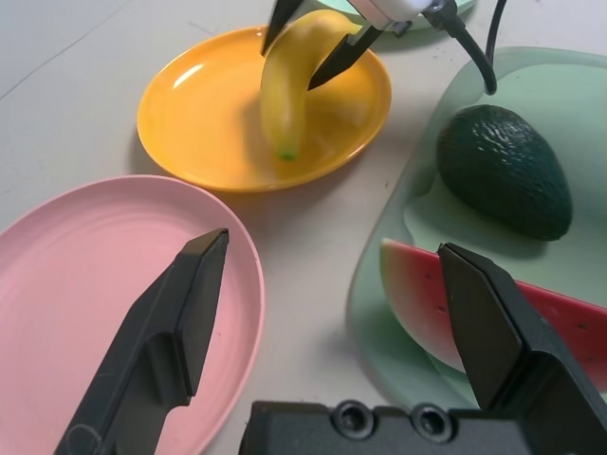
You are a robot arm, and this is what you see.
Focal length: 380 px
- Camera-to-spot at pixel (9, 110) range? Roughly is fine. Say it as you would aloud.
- Fourteen inches
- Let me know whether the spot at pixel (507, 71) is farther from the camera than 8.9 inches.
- Yes
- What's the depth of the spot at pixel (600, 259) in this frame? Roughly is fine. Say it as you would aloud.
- Eight inches
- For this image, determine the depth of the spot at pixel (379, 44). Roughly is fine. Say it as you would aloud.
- Thirteen inches
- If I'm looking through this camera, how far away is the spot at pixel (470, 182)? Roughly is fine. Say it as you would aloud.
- Eight inches
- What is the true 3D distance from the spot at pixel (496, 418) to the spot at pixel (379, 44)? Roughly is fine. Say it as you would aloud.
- Thirteen inches
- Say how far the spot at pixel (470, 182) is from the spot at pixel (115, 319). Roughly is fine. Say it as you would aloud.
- Nine inches
